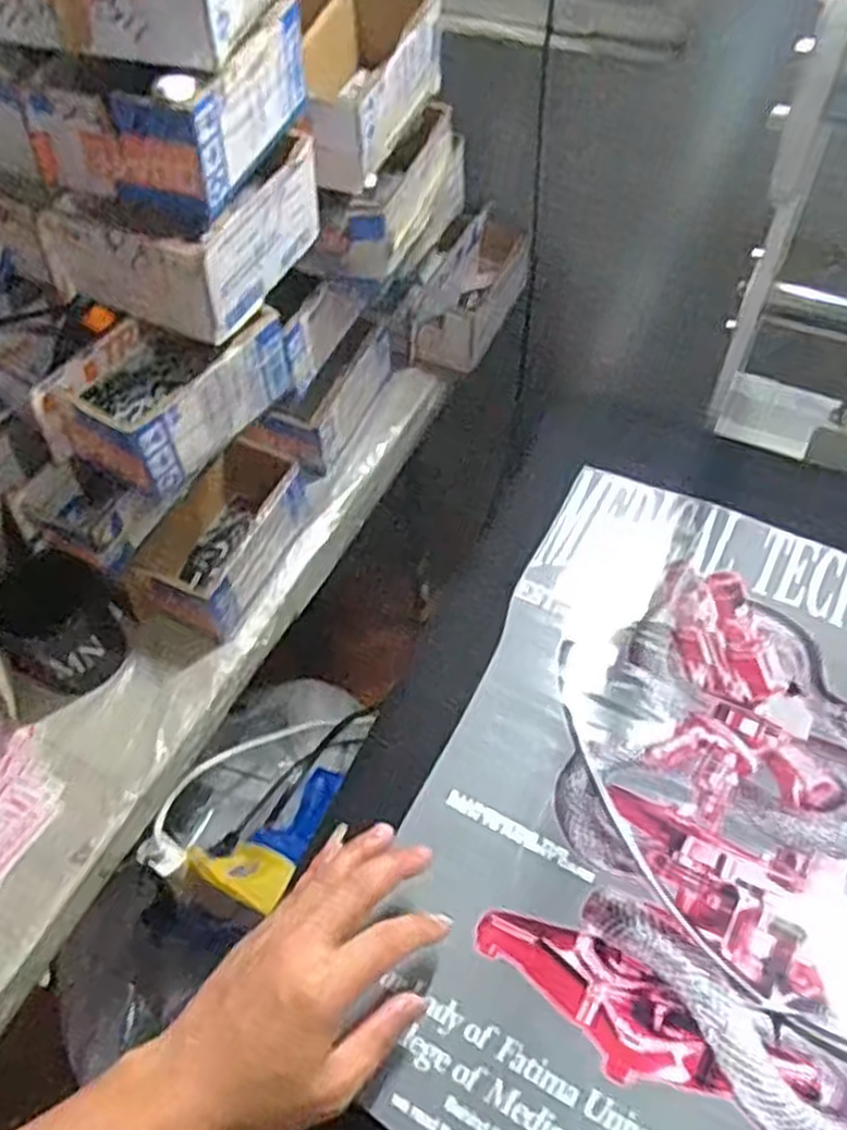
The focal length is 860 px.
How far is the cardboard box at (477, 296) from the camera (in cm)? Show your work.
Edge pixels: (514, 227), (426, 368)
Physical size ≈ 17.6 cm
Size in the image = √((514 − 426)² + (368 − 227)²) = 166 px
Distance from the camera = focal length × physical size / size in the image = 860 × 17.6 / 166 = 91.2 cm
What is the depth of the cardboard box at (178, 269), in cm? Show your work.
Edge pixels: (53, 282), (319, 205)
Physical size ≈ 20.4 cm
Size in the image = √((319 − 53)² + (282 − 205)²) = 277 px
Distance from the camera = focal length × physical size / size in the image = 860 × 20.4 / 277 = 63.3 cm
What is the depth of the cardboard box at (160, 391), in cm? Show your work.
Edge pixels: (78, 458), (271, 312)
Physical size ≈ 18.0 cm
Size in the image = √((271 − 78)² + (458 − 312)²) = 242 px
Distance from the camera = focal length × physical size / size in the image = 860 × 18.0 / 242 = 64.0 cm
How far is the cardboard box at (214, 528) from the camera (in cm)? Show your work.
Edge pixels: (279, 457), (166, 618)
Physical size ≈ 17.4 cm
Size in the image = √((279 − 166)² + (618 − 457)²) = 197 px
Distance from the camera = focal length × physical size / size in the image = 860 × 17.4 / 197 = 76.0 cm
